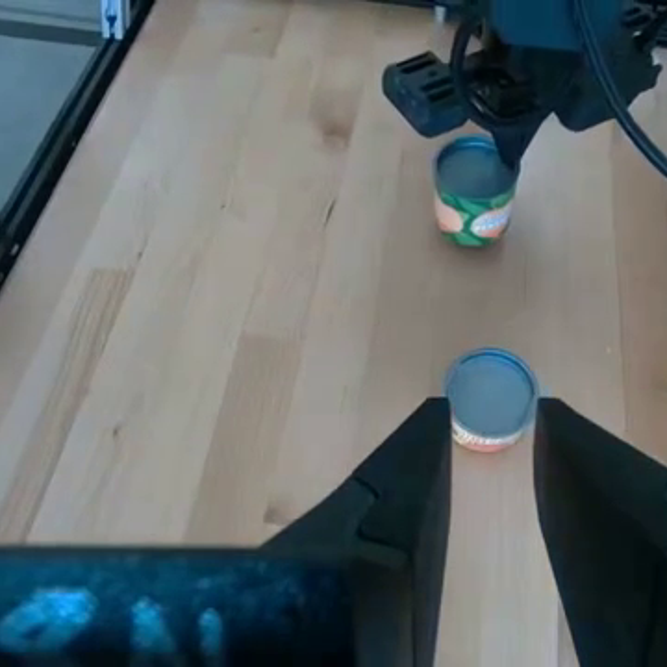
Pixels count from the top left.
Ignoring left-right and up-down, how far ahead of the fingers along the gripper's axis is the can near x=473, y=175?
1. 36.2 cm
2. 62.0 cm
1.
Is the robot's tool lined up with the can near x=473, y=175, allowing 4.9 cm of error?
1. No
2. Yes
2.
